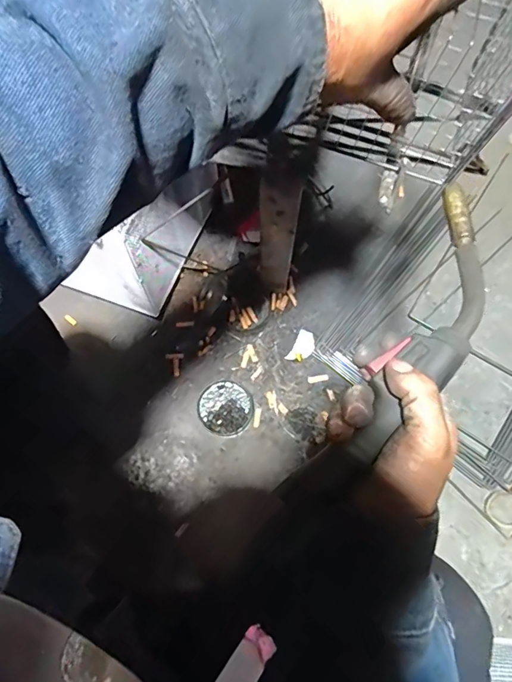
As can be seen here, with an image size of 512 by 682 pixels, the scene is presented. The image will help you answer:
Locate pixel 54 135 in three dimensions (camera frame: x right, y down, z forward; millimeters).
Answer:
(-77, -79, 170)

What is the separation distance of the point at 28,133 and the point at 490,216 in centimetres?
92.0

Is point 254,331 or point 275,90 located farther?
point 254,331

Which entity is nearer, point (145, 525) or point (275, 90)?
point (275, 90)

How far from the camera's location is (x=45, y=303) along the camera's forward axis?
0.807 m

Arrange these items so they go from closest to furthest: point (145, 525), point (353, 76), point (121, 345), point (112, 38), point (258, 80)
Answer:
point (112, 38), point (258, 80), point (353, 76), point (145, 525), point (121, 345)

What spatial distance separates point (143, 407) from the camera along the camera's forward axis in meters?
0.808

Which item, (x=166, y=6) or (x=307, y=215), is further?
(x=307, y=215)

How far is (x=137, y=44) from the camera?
0.168 metres

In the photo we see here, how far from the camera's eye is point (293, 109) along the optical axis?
0.231 metres

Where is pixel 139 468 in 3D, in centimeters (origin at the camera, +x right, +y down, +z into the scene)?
(-20.5, 22.3, 77.8)

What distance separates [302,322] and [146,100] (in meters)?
0.670

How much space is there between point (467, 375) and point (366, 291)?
0.790ft

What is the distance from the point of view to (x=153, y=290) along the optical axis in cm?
74.3

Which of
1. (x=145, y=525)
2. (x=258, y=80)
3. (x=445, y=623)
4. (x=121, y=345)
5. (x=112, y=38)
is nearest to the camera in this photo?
(x=112, y=38)

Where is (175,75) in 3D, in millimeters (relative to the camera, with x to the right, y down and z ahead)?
(-33, -110, 182)

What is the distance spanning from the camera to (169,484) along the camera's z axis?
77.0cm

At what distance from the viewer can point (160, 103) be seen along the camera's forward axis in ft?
0.611

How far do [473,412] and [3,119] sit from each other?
0.819 m

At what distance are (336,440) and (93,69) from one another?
0.225 metres

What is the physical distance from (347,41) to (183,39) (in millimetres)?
86

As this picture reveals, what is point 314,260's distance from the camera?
0.872 meters

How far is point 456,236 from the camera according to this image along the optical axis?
33.1cm
